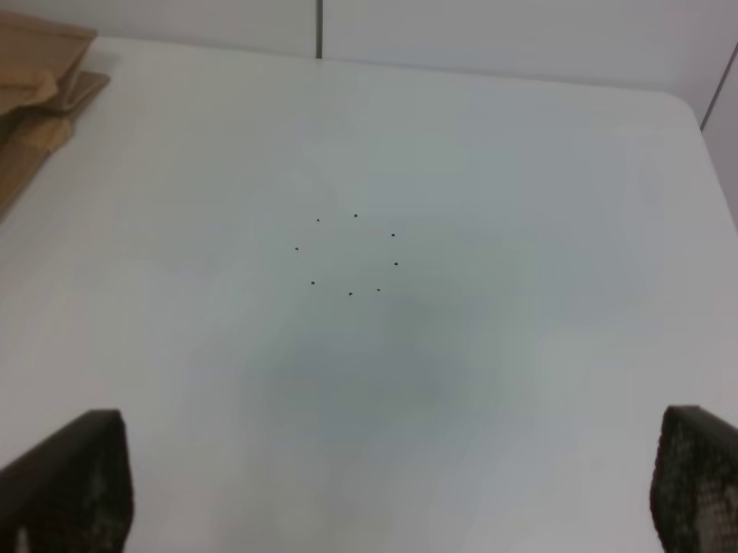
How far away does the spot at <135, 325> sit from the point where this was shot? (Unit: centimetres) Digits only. 47.5
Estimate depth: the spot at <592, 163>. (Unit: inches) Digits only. 24.2
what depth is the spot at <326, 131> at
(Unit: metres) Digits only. 0.629
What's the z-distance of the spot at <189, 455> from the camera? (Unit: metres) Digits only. 0.414
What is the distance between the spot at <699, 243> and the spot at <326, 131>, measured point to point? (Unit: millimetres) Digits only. 322
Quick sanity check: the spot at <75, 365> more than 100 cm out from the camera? no
